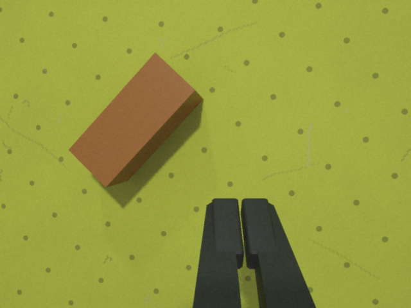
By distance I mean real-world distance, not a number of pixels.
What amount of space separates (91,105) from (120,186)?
39mm

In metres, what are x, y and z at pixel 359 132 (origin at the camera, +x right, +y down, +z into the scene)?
(0.063, -0.009, 0.133)

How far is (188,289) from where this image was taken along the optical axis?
0.14 metres

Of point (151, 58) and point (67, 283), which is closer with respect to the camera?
point (151, 58)

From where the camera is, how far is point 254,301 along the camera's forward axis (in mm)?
140

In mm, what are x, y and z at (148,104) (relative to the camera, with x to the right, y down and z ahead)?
(-21, -18, 121)

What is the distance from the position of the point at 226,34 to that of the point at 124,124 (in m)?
0.06

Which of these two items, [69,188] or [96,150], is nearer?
[96,150]

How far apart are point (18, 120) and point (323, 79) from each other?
5.42 inches

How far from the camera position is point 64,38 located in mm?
149

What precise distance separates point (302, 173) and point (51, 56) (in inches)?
4.86

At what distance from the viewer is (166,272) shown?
0.475 feet

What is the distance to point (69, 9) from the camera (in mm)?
148

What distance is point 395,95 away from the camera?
5.16 inches

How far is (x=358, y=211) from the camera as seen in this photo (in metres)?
0.13

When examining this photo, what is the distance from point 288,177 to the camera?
137mm
